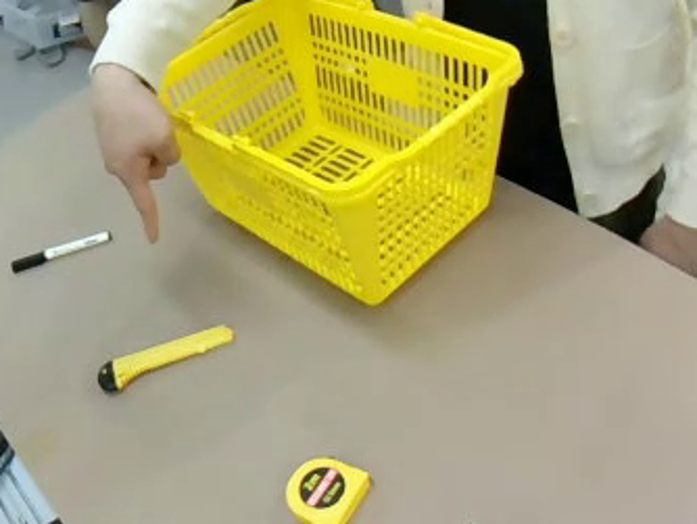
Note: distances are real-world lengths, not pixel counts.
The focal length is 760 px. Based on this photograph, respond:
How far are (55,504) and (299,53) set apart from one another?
0.590 meters

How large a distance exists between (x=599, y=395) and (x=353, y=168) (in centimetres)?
41.0

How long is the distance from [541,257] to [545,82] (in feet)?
0.626

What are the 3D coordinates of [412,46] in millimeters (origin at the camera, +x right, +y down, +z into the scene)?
(72, -228, 785)

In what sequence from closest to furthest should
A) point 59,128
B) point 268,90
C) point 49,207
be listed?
point 268,90 < point 49,207 < point 59,128

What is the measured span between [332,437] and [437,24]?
419 mm

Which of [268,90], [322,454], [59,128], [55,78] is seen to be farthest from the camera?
[55,78]

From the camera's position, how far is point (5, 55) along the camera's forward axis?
3578 mm

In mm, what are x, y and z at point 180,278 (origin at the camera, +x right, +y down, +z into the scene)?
(-187, 18, 831)

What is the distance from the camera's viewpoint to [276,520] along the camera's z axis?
1.989 feet

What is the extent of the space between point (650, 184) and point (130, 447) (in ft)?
2.207

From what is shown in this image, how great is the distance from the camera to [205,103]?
2.795 feet

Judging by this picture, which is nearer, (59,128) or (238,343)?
(238,343)

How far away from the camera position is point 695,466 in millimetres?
575

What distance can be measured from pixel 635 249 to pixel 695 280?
0.072 m

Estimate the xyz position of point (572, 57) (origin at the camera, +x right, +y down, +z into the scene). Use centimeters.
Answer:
(23.0, -20.6, 72.6)

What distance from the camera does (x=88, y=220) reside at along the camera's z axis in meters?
0.940

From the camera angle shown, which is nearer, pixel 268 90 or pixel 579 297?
pixel 579 297

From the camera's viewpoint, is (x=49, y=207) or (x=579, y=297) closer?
(x=579, y=297)

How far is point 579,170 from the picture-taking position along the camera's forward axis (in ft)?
2.744

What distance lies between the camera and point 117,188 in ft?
3.205

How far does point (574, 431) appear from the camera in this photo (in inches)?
24.44

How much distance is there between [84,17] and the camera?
8.173 feet
